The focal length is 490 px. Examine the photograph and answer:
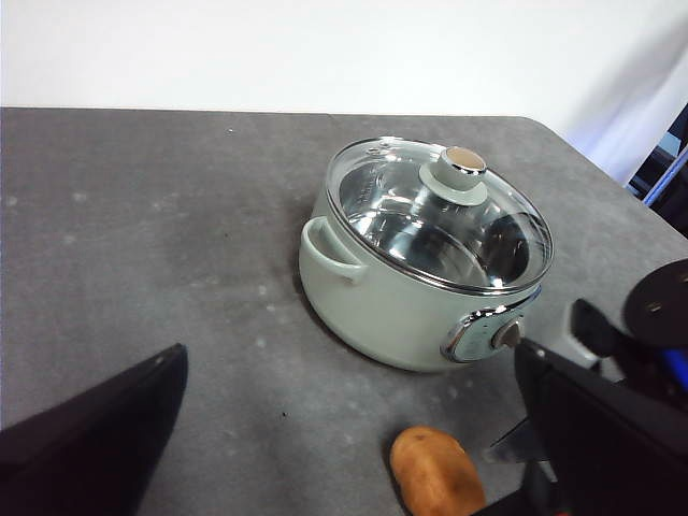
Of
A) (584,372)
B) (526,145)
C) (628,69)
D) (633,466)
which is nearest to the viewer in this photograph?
(633,466)

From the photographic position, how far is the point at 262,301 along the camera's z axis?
51.7 centimetres

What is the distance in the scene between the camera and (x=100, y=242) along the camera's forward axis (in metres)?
0.516

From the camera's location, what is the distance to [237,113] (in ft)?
2.592

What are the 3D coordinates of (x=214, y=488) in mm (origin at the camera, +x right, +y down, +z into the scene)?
(-104, 174, 372)

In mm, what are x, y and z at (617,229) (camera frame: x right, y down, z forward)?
(460, -51, 851)

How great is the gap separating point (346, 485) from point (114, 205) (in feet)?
1.303

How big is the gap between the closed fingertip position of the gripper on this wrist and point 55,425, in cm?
7.0

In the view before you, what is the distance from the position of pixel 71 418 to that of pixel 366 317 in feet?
1.195

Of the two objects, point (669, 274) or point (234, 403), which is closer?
point (669, 274)

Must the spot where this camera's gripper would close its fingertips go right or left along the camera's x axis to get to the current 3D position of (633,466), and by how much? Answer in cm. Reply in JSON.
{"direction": "right", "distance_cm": 5.0}

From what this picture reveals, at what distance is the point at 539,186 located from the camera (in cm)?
89.0

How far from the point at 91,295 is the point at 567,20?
3.286 feet

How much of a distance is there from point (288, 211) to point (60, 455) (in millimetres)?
570

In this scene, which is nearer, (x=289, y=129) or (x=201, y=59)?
(x=201, y=59)

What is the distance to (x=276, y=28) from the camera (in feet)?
2.403

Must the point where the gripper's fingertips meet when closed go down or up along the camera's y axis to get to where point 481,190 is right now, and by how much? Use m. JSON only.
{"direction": "up", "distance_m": 0.093}

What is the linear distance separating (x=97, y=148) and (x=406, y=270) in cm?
45.5

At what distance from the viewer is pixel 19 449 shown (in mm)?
78

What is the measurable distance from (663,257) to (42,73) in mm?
971

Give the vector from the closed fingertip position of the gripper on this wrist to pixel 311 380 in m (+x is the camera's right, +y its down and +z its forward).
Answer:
(-0.039, 0.088, 0.331)

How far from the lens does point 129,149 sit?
2.106ft

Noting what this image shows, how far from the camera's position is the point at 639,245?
829mm

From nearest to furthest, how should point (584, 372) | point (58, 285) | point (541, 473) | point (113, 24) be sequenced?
point (584, 372)
point (541, 473)
point (58, 285)
point (113, 24)

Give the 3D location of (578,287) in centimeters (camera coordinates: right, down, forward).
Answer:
(32.1, 4.1, 69.5)

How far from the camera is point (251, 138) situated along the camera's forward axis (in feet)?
2.448

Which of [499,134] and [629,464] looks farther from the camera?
[499,134]
